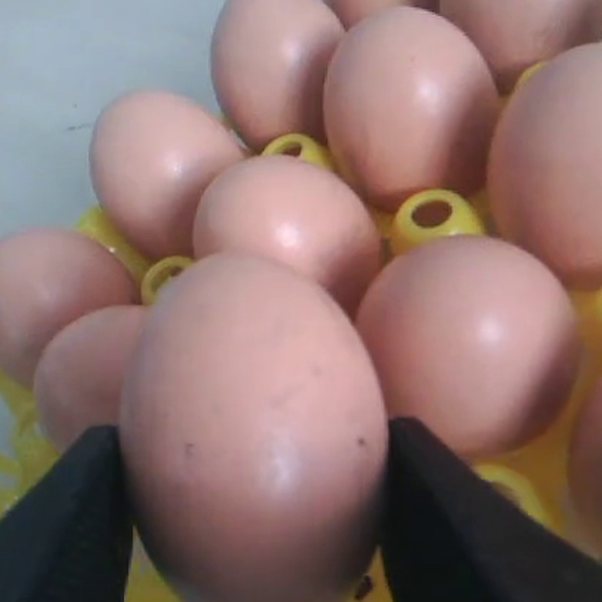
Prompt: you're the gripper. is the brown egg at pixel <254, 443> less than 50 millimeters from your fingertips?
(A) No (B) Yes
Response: (B) Yes

